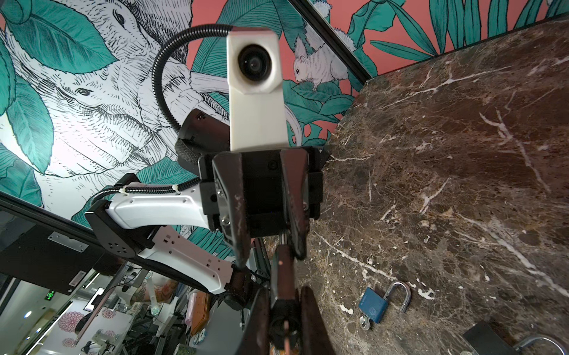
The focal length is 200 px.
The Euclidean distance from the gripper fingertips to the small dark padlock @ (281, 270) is 1.8 centimeters.
